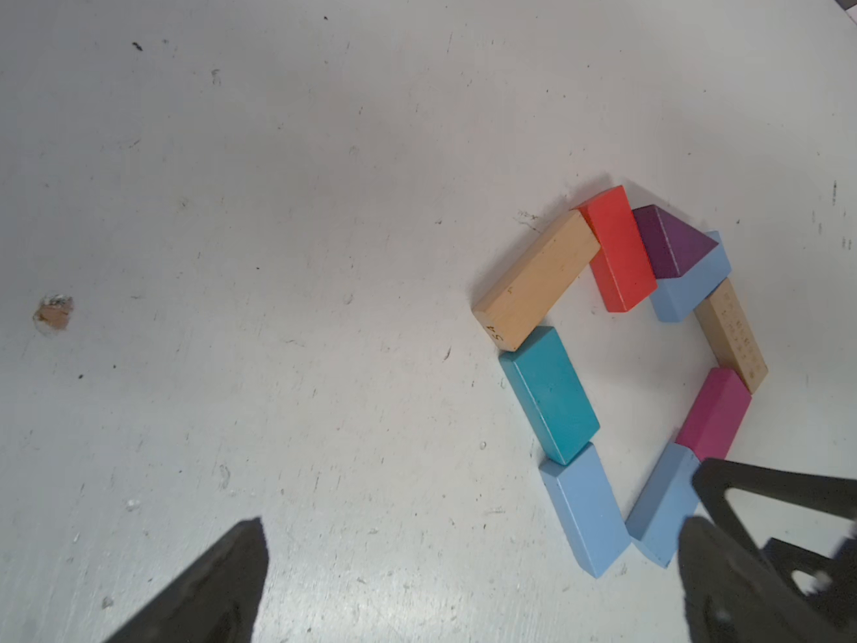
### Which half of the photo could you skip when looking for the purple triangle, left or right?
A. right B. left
B. left

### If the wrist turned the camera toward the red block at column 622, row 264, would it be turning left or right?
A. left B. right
B. right

